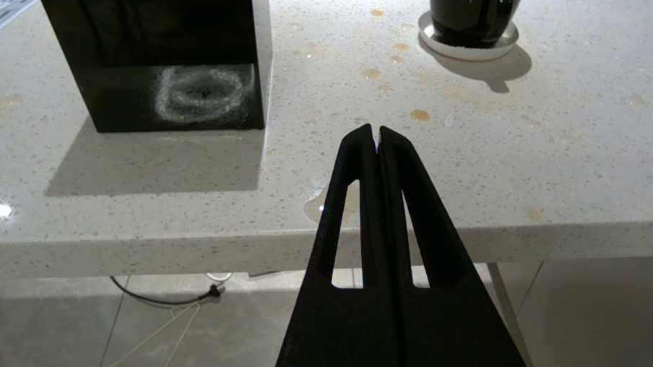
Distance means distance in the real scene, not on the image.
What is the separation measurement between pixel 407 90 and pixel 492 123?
0.268 feet

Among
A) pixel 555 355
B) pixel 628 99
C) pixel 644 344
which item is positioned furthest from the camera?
pixel 555 355

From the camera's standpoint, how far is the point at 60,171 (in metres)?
0.35

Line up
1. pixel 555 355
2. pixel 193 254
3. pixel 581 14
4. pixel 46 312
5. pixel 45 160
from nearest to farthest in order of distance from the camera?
pixel 193 254 → pixel 45 160 → pixel 581 14 → pixel 555 355 → pixel 46 312

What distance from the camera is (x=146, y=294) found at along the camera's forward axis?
1.30 meters

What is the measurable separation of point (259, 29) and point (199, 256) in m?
0.17

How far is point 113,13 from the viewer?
307 mm

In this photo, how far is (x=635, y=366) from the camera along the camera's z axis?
728mm

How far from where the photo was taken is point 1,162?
357mm

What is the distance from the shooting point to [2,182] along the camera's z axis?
1.119 feet

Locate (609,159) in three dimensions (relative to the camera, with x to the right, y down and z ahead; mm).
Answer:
(215, -18, 359)

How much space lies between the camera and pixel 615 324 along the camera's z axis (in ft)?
2.51

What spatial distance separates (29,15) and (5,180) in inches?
11.88

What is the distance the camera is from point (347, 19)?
0.54 meters

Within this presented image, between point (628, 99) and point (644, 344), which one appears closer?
point (628, 99)

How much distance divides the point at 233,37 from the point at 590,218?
27.1 cm

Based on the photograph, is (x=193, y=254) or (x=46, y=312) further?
(x=46, y=312)

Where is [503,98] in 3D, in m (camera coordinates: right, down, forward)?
(0.157, -0.076, 0.422)

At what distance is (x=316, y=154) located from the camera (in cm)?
36.4

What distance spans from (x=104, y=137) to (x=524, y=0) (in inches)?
20.05

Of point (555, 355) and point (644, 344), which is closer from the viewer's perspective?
point (644, 344)

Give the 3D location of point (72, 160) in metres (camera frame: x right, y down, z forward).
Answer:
(-0.194, -0.018, 0.359)

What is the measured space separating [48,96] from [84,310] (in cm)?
101.8
